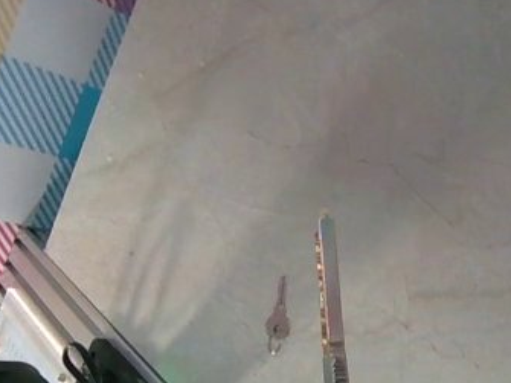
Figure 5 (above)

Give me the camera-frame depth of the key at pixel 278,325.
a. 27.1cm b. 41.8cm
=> b
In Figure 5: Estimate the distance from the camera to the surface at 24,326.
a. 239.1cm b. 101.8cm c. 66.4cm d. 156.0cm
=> c
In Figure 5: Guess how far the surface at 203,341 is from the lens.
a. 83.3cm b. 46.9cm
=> b
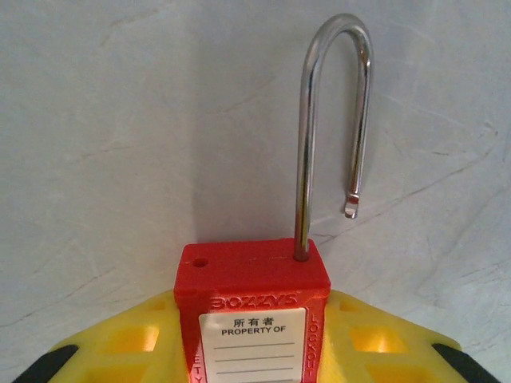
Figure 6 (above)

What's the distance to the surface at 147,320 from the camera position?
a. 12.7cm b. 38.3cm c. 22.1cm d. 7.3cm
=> d
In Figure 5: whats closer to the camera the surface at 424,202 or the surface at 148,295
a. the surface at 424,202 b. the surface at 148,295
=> a
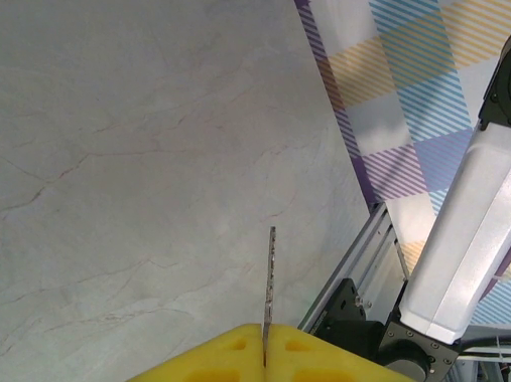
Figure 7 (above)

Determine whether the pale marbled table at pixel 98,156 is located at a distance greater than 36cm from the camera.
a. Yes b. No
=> b
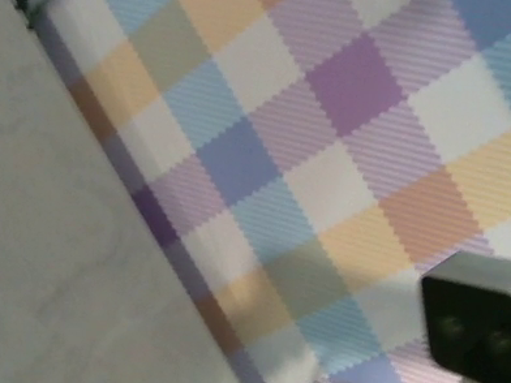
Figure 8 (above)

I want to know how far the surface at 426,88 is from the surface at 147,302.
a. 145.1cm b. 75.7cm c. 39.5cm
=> c
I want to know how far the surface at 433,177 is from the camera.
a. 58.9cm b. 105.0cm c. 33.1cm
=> a
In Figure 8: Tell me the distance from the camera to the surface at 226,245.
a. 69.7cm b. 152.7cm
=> a
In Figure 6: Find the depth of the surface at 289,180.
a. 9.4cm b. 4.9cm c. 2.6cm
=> a
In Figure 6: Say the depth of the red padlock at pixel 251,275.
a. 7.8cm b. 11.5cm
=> a
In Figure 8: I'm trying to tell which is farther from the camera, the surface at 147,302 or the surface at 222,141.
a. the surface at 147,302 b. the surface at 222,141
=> b
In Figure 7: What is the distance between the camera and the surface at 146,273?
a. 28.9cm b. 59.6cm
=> a
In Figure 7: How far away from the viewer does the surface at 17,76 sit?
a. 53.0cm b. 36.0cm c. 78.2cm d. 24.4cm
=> d
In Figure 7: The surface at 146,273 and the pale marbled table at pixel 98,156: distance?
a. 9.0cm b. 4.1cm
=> a
